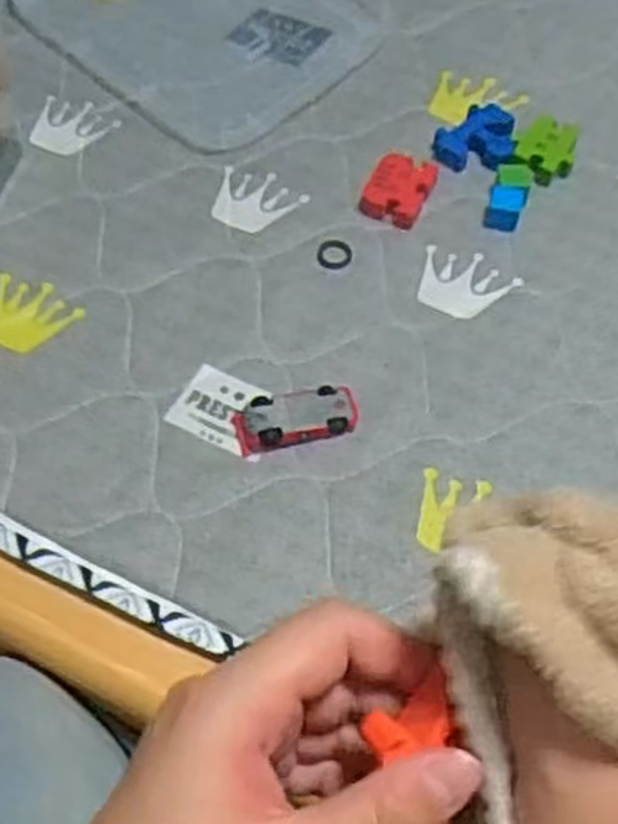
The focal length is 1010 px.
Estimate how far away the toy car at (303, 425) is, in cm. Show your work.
Edge pixels: (233, 430), (356, 403)
Real size ≈ 7.7 cm
Size in the image = √((356 - 233)² + (430 - 403)²) = 126 px
Distance from the camera = focal length · real size / size in the image = 1010 · 7.7 / 126 = 61.7 cm
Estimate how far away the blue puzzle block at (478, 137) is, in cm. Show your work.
Edge pixels: (431, 143), (515, 143)
Real size ≈ 6.0 cm
Size in the image = 515 - 431 = 84 px
Distance from the camera = focal length · real size / size in the image = 1010 · 6.0 / 84 = 72.1 cm
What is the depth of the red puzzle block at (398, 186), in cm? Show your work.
Edge pixels: (411, 156), (378, 221)
Real size ≈ 5.1 cm
Size in the image = √((411 - 378)² + (221 - 156)²) = 73 px
Distance from the camera = focal length · real size / size in the image = 1010 · 5.1 / 73 = 70.6 cm
